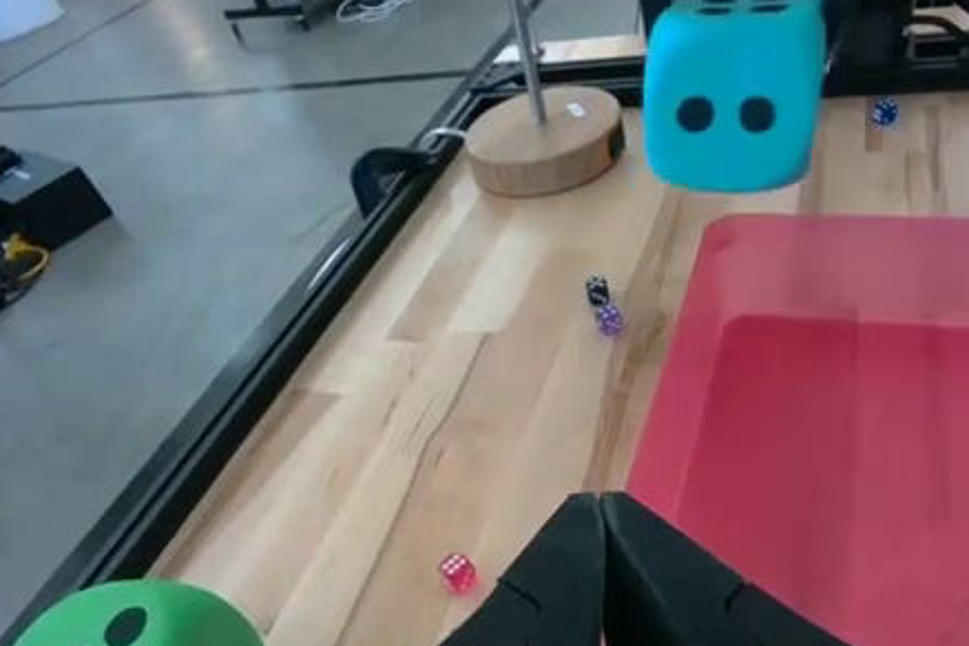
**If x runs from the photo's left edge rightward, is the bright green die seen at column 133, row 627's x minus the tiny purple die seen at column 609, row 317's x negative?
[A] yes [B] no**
[A] yes

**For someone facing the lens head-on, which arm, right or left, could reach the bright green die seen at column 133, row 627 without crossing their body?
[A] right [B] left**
[A] right

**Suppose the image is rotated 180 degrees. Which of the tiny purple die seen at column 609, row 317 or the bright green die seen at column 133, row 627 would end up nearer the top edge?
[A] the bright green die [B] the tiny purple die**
[A] the bright green die

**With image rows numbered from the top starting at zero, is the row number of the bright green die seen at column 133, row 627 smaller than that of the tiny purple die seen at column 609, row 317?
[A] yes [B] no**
[B] no

